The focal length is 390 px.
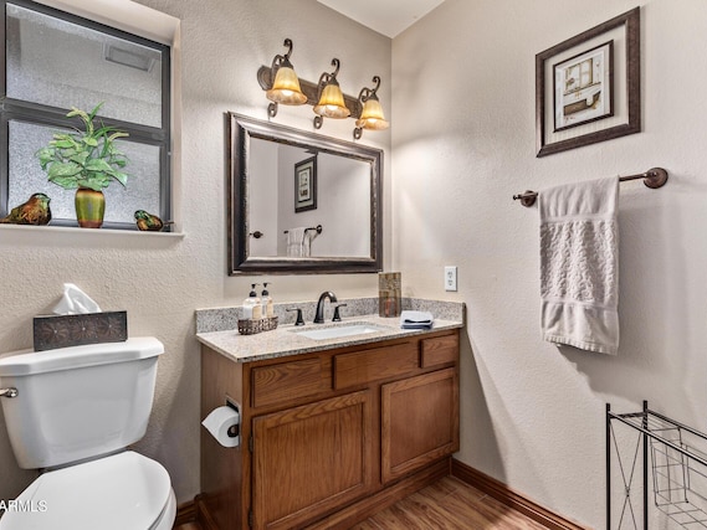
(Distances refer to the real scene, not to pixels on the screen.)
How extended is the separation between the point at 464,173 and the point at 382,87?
0.87m

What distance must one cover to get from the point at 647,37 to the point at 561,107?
349mm

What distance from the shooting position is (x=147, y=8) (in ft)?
5.49

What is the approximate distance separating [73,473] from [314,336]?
3.28ft

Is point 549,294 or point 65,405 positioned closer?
point 65,405

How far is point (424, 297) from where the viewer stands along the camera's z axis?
2317 millimetres

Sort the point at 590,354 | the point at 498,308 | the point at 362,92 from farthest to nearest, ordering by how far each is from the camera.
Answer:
the point at 362,92
the point at 498,308
the point at 590,354

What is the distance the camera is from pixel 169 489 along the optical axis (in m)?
1.18

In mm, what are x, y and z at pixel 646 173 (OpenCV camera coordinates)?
(1050, -329, 1388)

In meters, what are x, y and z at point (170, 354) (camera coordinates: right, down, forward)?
(-0.80, 0.39, 1.71)

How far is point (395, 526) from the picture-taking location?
171cm

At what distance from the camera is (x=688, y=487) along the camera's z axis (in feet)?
4.35

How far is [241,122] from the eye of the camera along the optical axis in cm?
190

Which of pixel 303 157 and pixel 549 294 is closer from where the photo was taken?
pixel 549 294

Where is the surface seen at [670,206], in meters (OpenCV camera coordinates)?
(1.11, -0.20, 1.36)

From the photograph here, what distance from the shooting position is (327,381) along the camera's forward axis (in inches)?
62.6

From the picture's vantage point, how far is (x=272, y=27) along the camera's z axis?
2019mm

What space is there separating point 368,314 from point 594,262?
49.9 inches

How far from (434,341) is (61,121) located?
193cm

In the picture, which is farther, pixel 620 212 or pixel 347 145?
pixel 347 145

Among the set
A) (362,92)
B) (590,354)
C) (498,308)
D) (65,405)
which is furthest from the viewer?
(362,92)

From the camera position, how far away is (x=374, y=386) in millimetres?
1747

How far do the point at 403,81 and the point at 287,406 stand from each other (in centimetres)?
203
